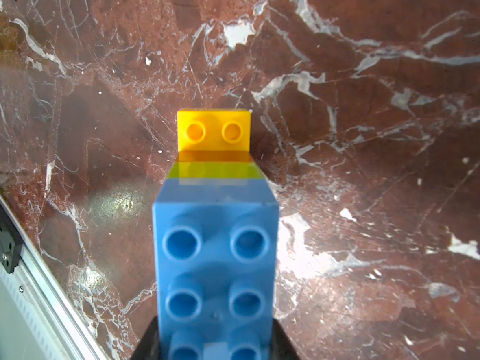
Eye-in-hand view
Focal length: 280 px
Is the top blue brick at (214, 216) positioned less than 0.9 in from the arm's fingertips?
no
